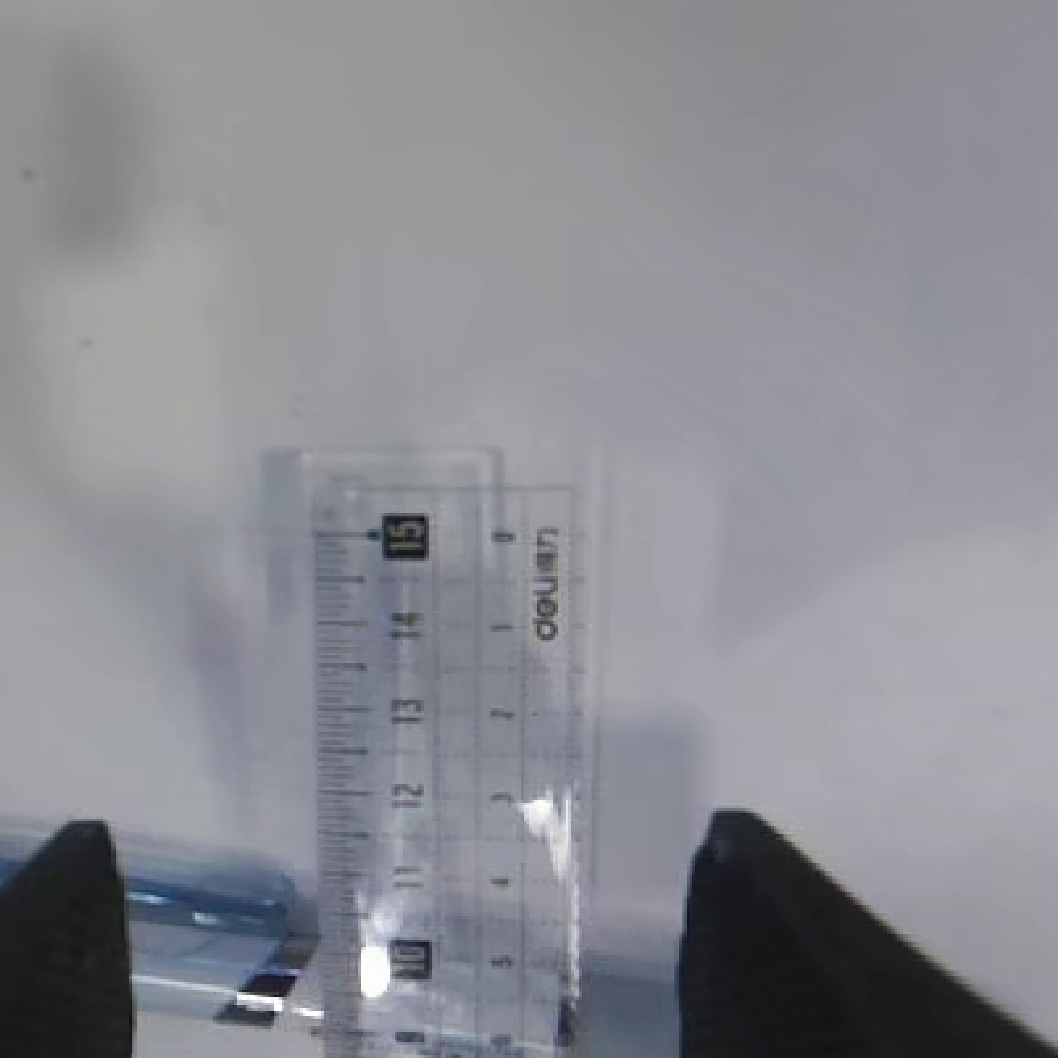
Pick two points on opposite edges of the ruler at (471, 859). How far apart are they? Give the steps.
Actual size ≈ 3.1 cm
Edge pixels: (319, 862), (582, 858)
Apparent size = √((582 - 319)² + (862 - 858)²) = 263 px
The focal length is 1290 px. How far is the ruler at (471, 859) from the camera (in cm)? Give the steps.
Depth = focal length × actual size / apparent size = 1290 × 3.1 / 263 = 15.2 cm
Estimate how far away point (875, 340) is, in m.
0.149
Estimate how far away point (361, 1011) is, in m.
0.158
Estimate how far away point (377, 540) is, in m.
0.141
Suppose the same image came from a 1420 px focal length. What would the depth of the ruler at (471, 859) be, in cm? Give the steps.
Depth = focal length × actual size / apparent size = 1420 × 3.1 / 263 = 16.7 cm
